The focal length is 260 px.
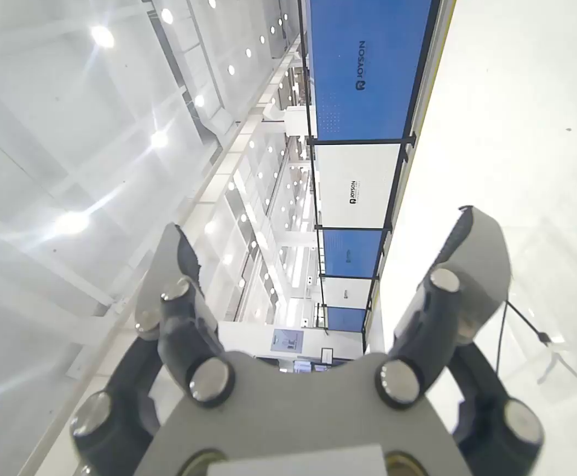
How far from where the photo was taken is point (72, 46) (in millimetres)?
3089

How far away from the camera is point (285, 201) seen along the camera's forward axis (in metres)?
7.409

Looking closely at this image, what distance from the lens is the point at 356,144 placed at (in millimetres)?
2477

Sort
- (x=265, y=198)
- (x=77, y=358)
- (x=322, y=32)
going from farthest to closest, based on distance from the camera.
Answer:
(x=265, y=198), (x=77, y=358), (x=322, y=32)

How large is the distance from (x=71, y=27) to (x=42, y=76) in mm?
721

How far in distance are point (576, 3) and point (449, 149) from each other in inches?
7.69

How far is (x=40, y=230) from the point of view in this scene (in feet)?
11.126

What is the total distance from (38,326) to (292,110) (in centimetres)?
669.0

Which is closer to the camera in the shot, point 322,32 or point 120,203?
point 322,32

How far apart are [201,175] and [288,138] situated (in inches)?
120.32

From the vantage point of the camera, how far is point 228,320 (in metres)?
7.309

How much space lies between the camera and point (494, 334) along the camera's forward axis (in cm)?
23.3

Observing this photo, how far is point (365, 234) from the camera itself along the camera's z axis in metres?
3.520

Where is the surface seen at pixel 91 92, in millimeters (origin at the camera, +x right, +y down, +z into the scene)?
(-2668, -2009, 3426)

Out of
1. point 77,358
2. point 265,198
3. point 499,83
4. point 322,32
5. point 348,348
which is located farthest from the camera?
point 265,198

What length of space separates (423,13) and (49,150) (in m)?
4.338

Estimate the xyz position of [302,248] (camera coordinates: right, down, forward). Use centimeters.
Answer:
(53.3, 24.3, 745.5)

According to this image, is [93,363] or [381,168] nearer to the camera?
[381,168]

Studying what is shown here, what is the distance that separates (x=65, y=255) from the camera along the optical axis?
372.3 centimetres

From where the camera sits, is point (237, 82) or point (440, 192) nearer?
point (440, 192)

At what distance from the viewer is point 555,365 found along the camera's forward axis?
16.3 cm

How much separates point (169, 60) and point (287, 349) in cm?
638.4

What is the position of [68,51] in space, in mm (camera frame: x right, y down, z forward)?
(-2711, -2335, 3075)
